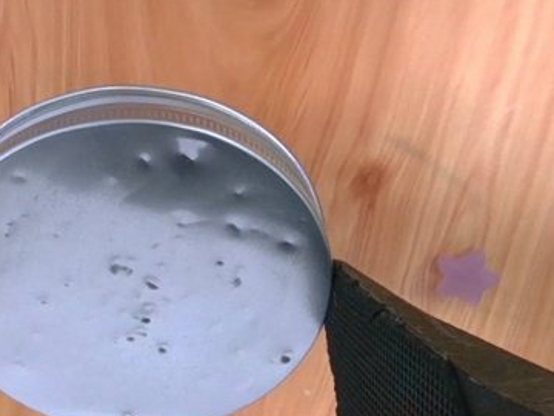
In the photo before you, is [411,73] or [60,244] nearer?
[60,244]

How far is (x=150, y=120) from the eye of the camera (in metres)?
0.12

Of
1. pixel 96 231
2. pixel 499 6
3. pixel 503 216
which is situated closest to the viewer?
pixel 96 231

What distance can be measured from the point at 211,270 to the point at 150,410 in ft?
0.14

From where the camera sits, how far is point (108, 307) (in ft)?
0.45

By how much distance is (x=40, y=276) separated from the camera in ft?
0.43

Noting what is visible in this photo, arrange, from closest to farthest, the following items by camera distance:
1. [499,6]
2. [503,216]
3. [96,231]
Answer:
[96,231], [499,6], [503,216]

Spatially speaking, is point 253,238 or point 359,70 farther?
point 359,70

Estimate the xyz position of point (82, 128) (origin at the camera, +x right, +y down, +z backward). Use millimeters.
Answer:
(-35, -14, -117)

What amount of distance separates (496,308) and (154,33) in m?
0.16

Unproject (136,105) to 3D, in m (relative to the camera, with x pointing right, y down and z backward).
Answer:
(-0.027, -0.019, -0.124)

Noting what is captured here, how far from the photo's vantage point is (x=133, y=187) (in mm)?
123

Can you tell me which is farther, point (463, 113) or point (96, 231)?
point (463, 113)

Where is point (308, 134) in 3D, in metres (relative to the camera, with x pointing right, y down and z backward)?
(0.010, -0.026, -0.246)

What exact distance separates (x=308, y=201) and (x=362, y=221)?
0.408 feet

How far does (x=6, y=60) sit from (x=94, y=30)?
38mm

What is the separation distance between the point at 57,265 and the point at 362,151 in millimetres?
143

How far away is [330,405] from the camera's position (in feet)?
0.95

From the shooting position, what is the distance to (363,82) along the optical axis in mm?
238

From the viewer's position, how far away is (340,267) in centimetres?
15.1

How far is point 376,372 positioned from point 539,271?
15.8 centimetres

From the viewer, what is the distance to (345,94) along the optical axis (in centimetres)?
24.0

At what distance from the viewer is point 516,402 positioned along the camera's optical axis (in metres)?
0.08
